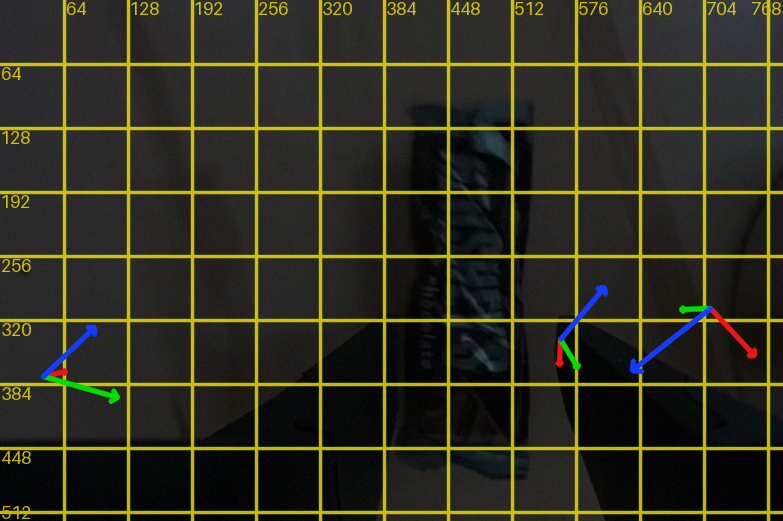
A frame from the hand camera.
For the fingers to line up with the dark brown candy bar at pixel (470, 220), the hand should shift 5 mm left.
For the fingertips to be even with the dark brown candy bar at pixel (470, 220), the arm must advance 5 mm.
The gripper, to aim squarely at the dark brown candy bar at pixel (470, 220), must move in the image up.
